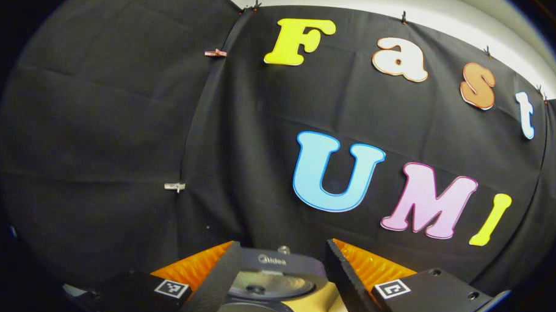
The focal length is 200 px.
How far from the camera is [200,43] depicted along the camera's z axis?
74.1 centimetres

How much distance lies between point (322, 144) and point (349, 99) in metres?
0.21

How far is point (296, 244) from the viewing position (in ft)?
2.27

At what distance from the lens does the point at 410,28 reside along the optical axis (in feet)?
1.72

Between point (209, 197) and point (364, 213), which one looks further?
point (209, 197)

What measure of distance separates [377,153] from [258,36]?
33.27 inches

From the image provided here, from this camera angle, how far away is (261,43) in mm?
805

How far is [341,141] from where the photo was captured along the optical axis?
25.91 inches

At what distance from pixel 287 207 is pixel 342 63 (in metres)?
0.68

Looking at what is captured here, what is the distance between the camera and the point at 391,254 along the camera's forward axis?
541mm

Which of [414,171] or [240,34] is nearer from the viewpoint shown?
[414,171]

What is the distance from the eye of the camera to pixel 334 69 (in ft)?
2.20

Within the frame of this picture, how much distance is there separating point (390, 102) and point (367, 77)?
14.3cm

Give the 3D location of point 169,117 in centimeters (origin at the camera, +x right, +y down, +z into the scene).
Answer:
(-46.8, -18.4, 73.1)

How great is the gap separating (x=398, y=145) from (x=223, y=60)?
88.9cm

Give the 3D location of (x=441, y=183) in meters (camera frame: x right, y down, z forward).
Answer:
(0.566, 0.110, 0.494)

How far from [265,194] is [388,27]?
3.237ft

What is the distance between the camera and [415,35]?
0.52 meters

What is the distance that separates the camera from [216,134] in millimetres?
841

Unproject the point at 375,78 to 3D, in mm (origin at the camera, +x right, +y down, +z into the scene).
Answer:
(364, -328, 611)
